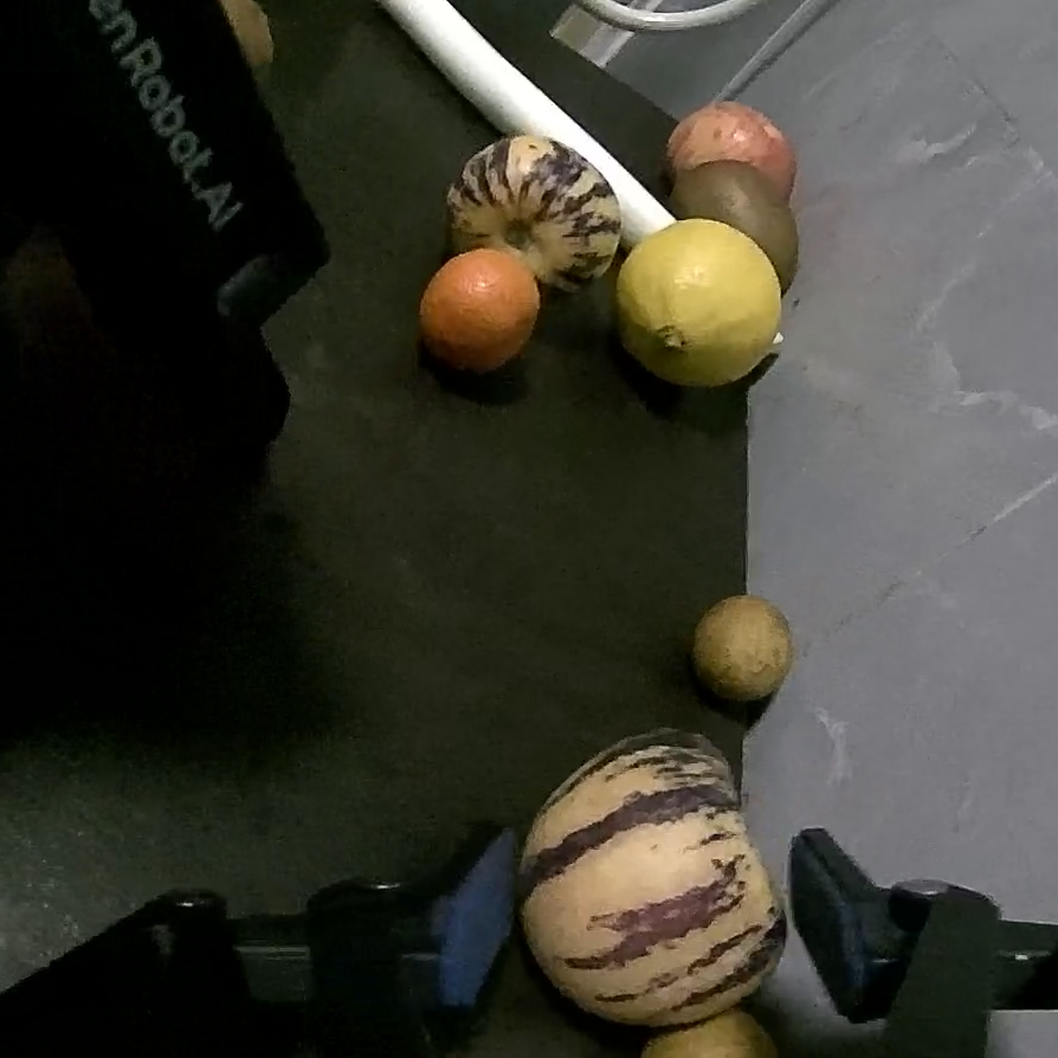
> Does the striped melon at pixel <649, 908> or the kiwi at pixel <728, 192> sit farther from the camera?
kiwi
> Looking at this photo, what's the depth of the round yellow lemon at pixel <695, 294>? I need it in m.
0.25
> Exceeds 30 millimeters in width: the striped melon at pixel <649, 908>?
yes
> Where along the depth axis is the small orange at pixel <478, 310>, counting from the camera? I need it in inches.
8
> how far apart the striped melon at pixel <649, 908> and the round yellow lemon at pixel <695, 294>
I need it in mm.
186
